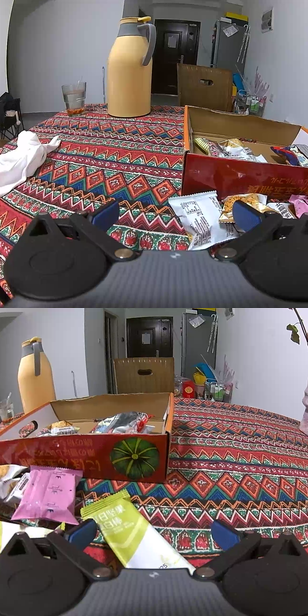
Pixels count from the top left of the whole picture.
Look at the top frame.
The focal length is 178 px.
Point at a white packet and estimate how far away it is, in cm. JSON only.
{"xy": [200, 220], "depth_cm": 16.9}
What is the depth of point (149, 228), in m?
0.185
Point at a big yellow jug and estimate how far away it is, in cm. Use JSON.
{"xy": [129, 73], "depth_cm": 43.7}
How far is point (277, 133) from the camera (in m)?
0.403
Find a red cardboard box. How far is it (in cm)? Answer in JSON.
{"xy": [262, 176], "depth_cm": 20.5}
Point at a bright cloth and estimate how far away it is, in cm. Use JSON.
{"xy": [26, 157], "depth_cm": 22.2}
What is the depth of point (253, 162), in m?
0.194
